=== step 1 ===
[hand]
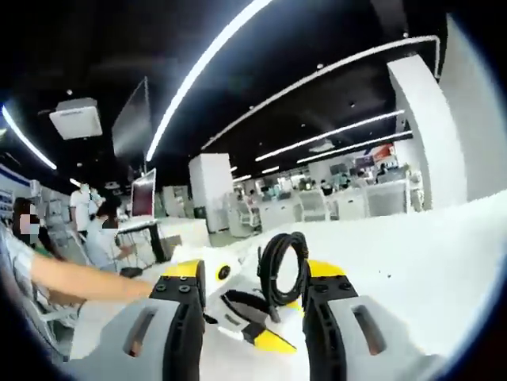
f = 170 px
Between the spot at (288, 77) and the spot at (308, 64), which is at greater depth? The spot at (288, 77).
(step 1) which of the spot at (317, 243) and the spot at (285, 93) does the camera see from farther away The spot at (285, 93).
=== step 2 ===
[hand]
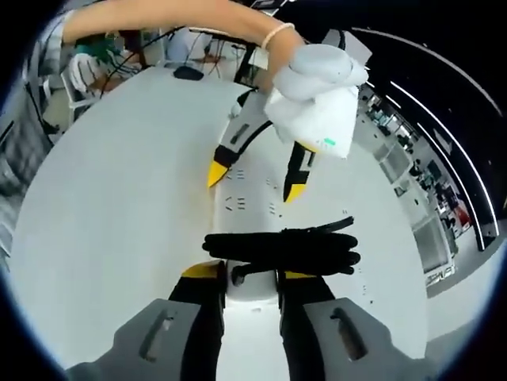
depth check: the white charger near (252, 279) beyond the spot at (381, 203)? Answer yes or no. No.
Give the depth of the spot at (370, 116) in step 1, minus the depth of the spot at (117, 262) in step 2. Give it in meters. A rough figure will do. 3.5 m.
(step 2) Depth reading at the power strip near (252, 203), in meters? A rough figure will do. 0.2 m.
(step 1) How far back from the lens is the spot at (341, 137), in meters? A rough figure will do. 4.7 m.
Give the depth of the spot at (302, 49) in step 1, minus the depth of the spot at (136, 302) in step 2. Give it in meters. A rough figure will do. 1.6 m.
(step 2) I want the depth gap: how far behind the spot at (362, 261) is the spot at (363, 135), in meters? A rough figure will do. 1.9 m.
